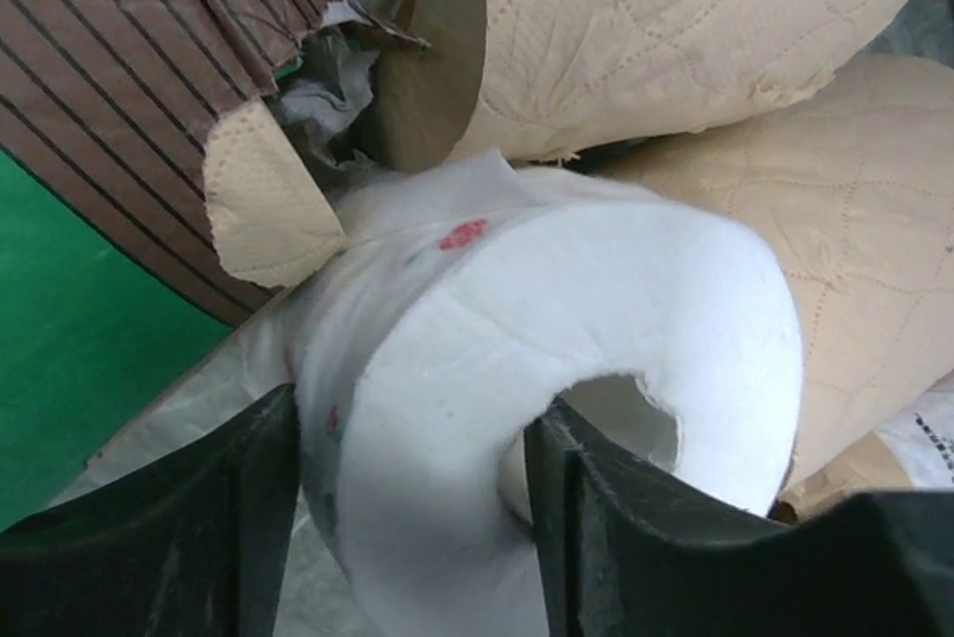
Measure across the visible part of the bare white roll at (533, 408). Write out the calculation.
Real span ≈ 10.9 cm
Edges: (304, 470), (800, 338)
Apparent span = √((800 − 304)² + (470 − 338)²) = 513 px
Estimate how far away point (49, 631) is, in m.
0.05
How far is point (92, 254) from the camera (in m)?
0.10
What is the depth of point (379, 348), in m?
0.10
